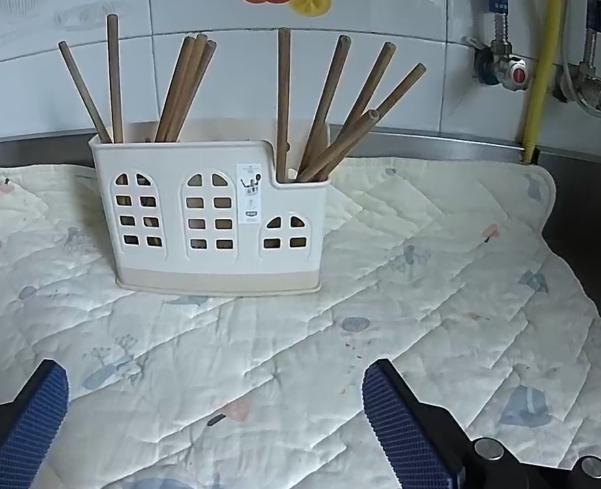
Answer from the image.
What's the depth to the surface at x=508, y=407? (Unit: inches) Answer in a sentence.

The camera sees the surface at x=508, y=407 at a depth of 11 inches.

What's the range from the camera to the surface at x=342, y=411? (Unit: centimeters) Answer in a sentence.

From the viewpoint of this photo, the surface at x=342, y=411 is 27 centimeters away.

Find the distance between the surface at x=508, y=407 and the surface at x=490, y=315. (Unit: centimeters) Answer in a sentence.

The distance separating the surface at x=508, y=407 and the surface at x=490, y=315 is roughly 11 centimeters.

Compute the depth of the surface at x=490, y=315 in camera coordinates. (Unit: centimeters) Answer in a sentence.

The distance between the lens and the surface at x=490, y=315 is 36 centimeters.

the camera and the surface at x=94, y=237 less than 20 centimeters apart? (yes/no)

No.

